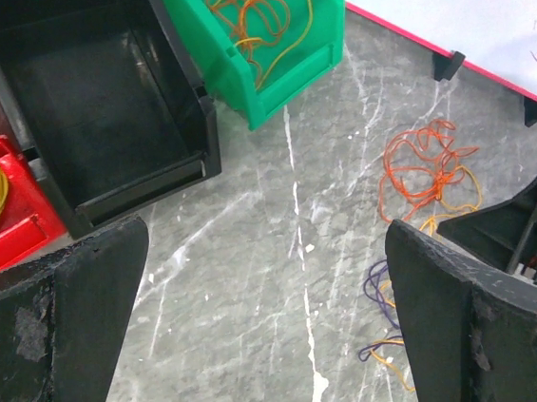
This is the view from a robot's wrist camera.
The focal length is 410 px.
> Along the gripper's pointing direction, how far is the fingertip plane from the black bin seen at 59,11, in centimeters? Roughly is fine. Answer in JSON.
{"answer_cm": 22}
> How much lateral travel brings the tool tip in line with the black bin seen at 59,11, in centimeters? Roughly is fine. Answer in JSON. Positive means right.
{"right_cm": -17}
